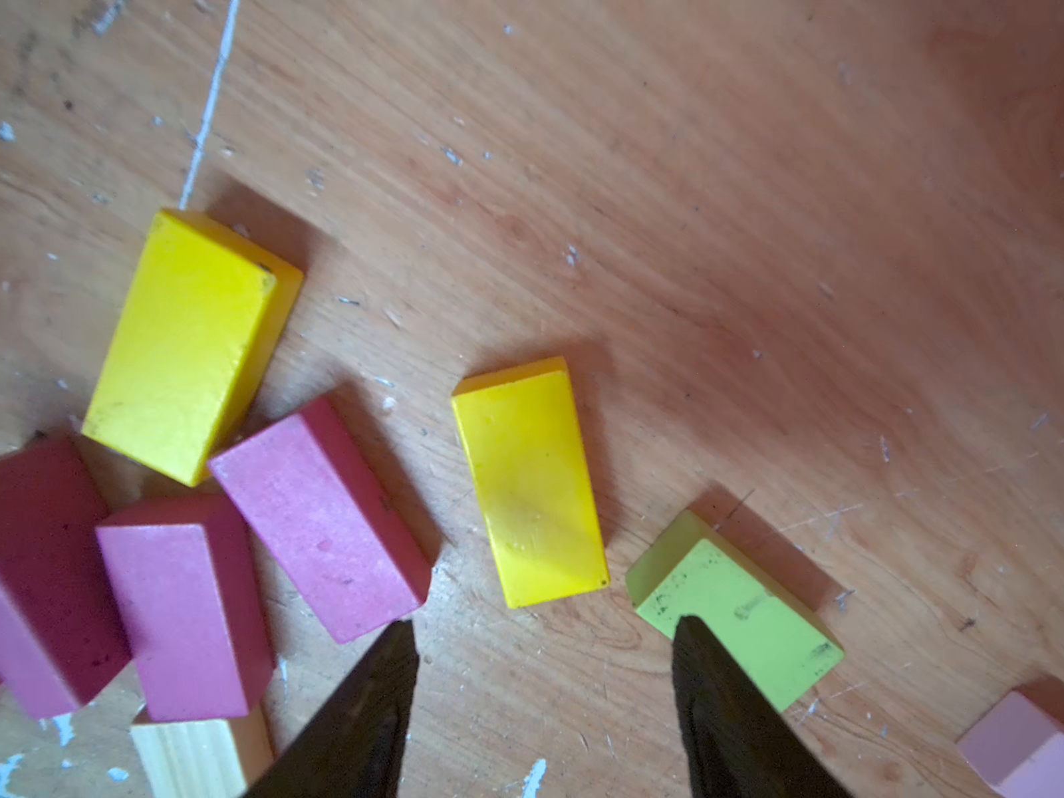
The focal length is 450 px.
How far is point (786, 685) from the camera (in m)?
0.137
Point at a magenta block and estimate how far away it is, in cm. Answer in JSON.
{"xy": [300, 483], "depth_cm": 11.6}
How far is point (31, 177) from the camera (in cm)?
11.1
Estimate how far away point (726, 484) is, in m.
0.137
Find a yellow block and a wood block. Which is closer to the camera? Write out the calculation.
Yellow block: pixel (211, 292), depth ≈ 10.5 cm
Wood block: pixel (690, 577), depth ≈ 12.7 cm
Compare the depths: 10.5 < 12.7
Closer: yellow block
